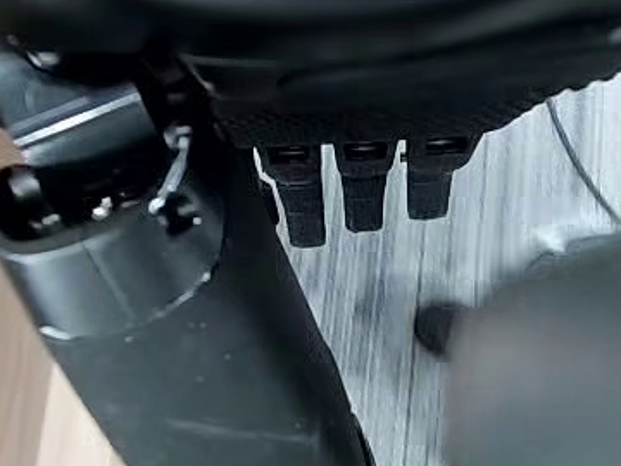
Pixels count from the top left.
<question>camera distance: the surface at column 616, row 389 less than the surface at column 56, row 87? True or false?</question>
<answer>false</answer>
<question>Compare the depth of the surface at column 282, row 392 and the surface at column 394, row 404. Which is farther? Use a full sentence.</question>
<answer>Between the surface at column 282, row 392 and the surface at column 394, row 404, the one lying at greater depth is the surface at column 394, row 404.</answer>
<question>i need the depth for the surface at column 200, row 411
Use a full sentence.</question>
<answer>The range from the camera to the surface at column 200, row 411 is 7.4 cm.</answer>
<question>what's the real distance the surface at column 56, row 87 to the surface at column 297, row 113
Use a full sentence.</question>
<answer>Going straight from the surface at column 56, row 87 to the surface at column 297, row 113 covers 2.9 cm.</answer>
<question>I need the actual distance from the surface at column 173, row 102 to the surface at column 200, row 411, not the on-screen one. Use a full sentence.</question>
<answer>Taking depth into account, the surface at column 173, row 102 and the surface at column 200, row 411 are 4.3 cm apart.</answer>
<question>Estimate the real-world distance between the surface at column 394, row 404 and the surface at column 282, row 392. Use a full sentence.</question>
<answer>The distance from the surface at column 394, row 404 to the surface at column 282, row 392 is 55.2 cm.</answer>
